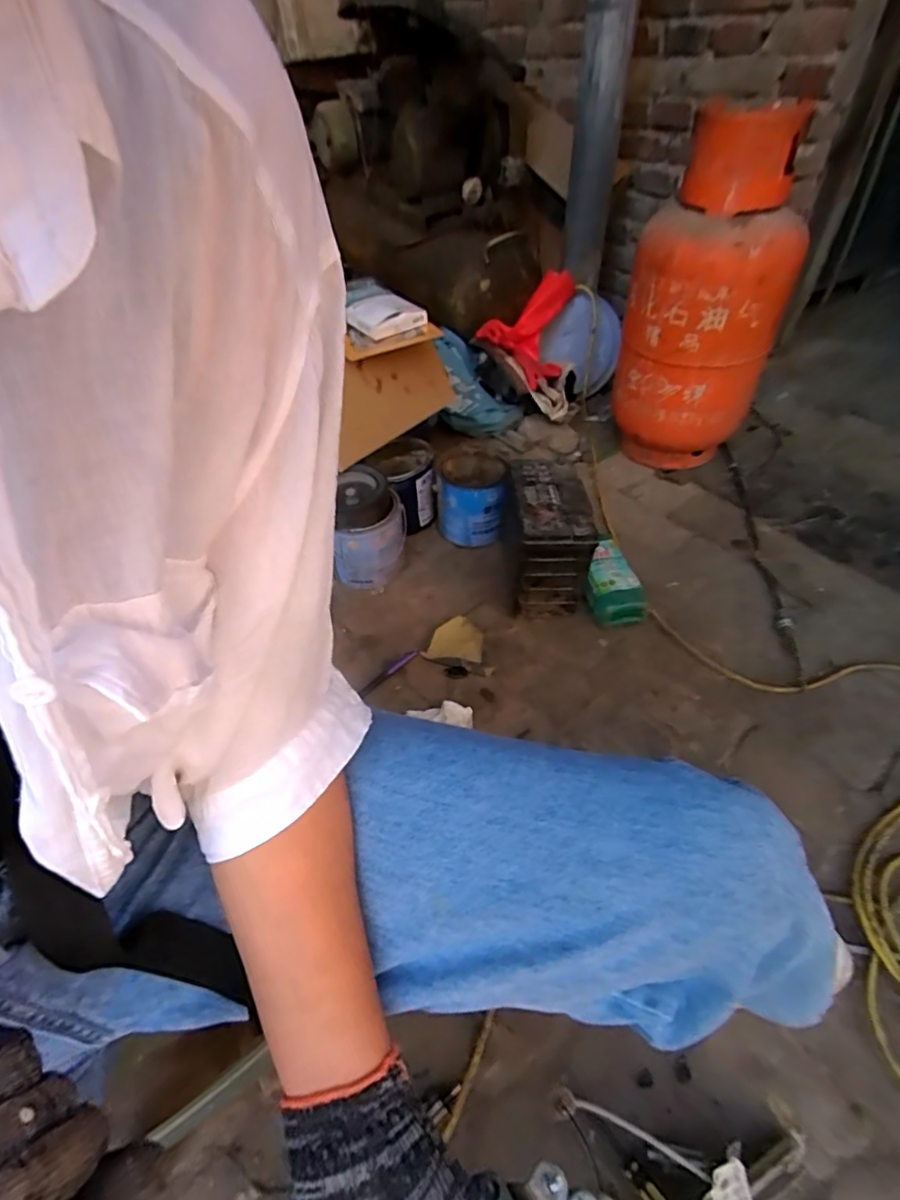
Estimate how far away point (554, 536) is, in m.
1.003
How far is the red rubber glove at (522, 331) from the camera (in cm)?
150.6
